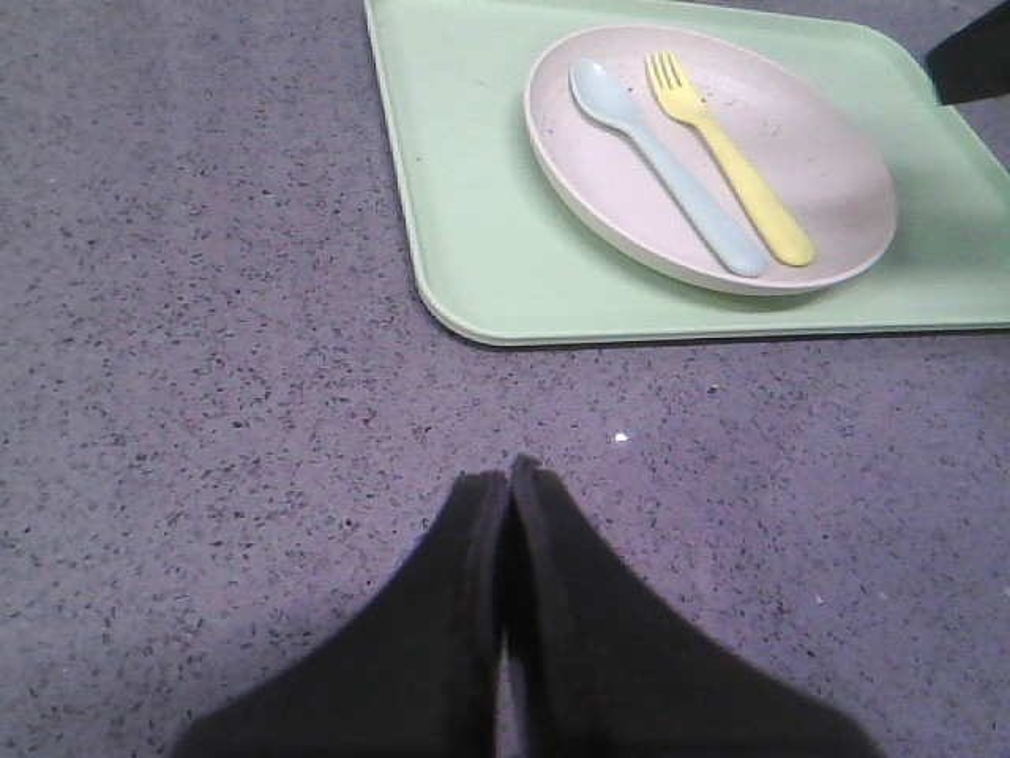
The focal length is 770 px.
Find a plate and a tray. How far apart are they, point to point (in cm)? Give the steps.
Plate: pixel (822, 165), depth: about 43.6 cm
Tray: pixel (510, 269), depth: about 34.7 cm
Difference across the image: about 18.7 cm
Depth difference = 43.6 - 34.7 = 8.9 cm
Distance = sqrt(difference across the image^2 + depth difference^2) = sqrt(18.7^2 + 8.9^2) = 20.7 cm
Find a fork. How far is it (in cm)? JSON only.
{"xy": [682, 101], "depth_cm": 44.6}
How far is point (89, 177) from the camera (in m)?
0.326
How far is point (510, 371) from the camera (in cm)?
31.6
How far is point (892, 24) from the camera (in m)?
0.599
